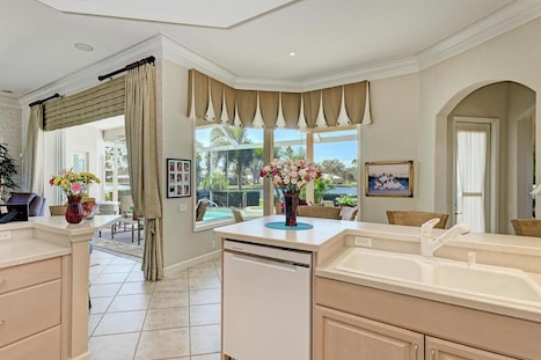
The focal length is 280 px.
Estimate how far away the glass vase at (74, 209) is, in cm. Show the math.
Edge pixels: (74, 195), (74, 224)
True size: about 23.3 cm
Size in pixels = 224 - 195 = 29 px
Distance from the camera = focal length * true size / size in pixels = 280 * 23.3 / 29 = 225.0 cm
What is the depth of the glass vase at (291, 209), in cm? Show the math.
Edge pixels: (291, 191), (292, 226)
True size: about 27.1 cm
Size in pixels = sqrt((292 - 291)^2 + (226 - 191)^2) = 35 px
Distance from the camera = focal length * true size / size in pixels = 280 * 27.1 / 35 = 216.8 cm
